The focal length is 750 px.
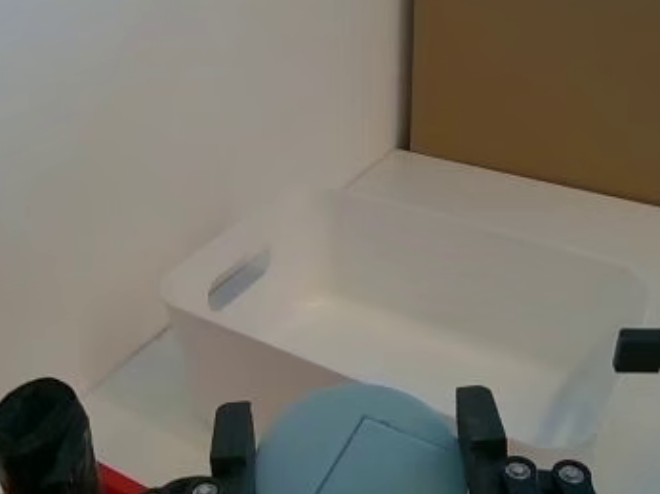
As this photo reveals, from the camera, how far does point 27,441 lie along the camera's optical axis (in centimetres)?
34.3

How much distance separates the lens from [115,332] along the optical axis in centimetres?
61.9

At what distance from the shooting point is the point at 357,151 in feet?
2.992

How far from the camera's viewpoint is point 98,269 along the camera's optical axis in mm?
584

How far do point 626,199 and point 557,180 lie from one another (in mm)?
80

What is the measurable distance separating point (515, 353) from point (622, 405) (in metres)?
0.087

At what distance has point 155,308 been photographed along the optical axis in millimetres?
658

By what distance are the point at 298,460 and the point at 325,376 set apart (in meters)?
0.273

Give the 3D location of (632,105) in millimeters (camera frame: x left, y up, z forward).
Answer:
(-333, 156, 817)

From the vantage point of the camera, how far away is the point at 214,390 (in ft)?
1.747

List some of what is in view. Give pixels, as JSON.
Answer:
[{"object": "white box", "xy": [283, 348]}]

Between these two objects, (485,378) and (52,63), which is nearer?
(52,63)

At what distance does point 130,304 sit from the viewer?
62.6 cm

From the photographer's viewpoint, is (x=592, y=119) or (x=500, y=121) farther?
(x=500, y=121)

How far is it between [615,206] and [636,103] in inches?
4.67

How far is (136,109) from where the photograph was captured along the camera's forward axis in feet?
1.876

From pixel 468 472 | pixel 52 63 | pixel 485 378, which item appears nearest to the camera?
pixel 468 472

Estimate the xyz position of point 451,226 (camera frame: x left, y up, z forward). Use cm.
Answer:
(-9.5, 1.7, 59.0)
